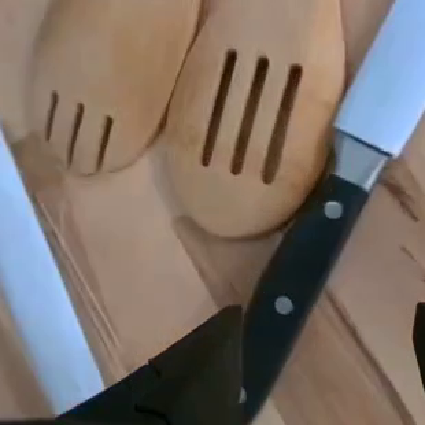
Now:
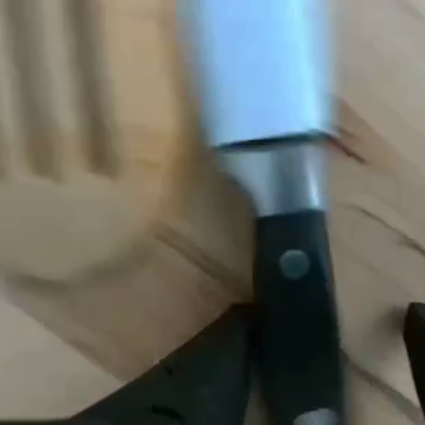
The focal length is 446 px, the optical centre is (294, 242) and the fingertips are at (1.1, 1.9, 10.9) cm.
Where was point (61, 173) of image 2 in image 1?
[242, 174]
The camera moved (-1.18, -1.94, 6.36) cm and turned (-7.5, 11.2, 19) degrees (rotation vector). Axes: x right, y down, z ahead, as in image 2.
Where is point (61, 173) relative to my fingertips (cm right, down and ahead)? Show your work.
Match in image 1: (242, 174)
Lens distortion: small
Corrected for the turn = (242, 174) rotated by (7.5, -11.2, -19) degrees = (118, 146)
Shift in x = 118 - 61 = 57 px
Pixels from centre = 118 - 294 = -176 px
Depth = (focal length * move right - pixels from centre * move ahead) / shift = (446 * (-1.18) - (-176) * 6.36) / 57 = (-526.28 - (-1119.36)) / 57 = 593.08 / 57 = 10.4 cm
Right of the camera = (x - centre x) * depth / focal length = (61 - 294) * 10.4 / 446 = -5.4 cm
Down from the camera = (y - centre y) * depth / focal length = (173 - 242) * 10.4 / 446 = -1.6 cm
From the fingertips = (right, down, depth) - fingertips = (-5.4, -1.6, 10.4) - (1.1, 1.9, 10.9) = (-6.5, -3.5, -0.5) cm
Is that point where the fingertips would close? no
